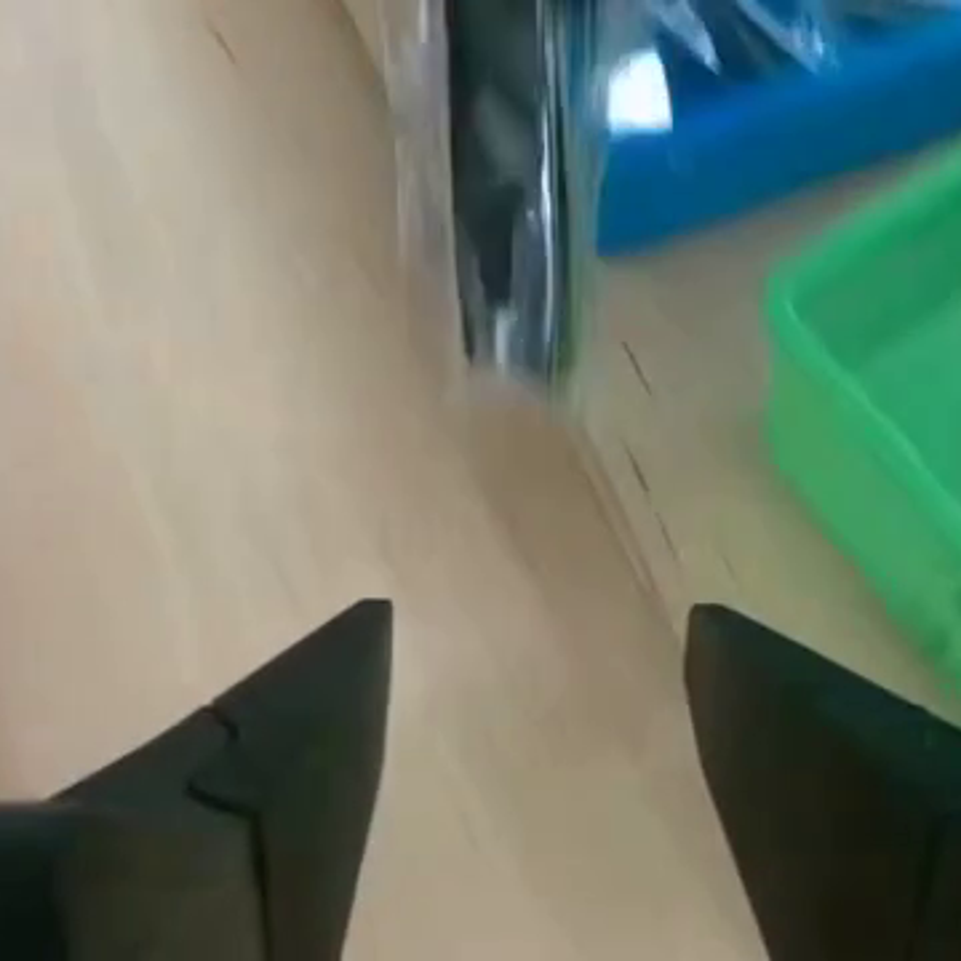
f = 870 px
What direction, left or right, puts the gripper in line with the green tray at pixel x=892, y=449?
Right

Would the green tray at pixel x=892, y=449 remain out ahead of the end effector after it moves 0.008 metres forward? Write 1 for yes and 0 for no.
1

